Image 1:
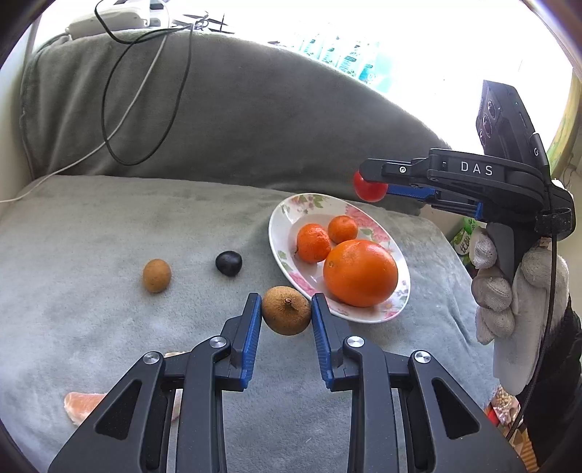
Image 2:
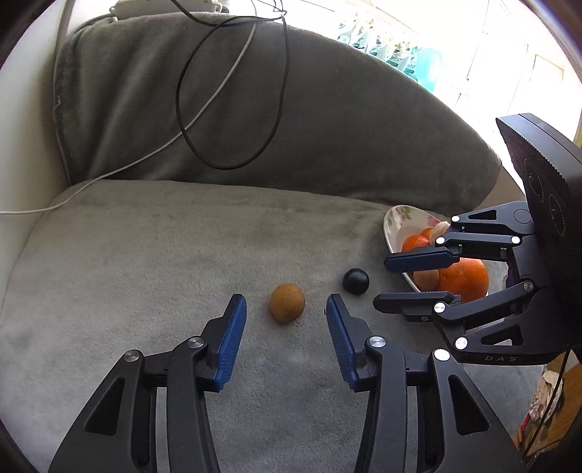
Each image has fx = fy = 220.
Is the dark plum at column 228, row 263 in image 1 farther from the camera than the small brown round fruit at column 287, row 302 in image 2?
yes
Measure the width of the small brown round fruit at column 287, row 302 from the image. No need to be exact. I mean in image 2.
3 centimetres
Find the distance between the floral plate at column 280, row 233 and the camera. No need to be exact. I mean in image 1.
23 centimetres
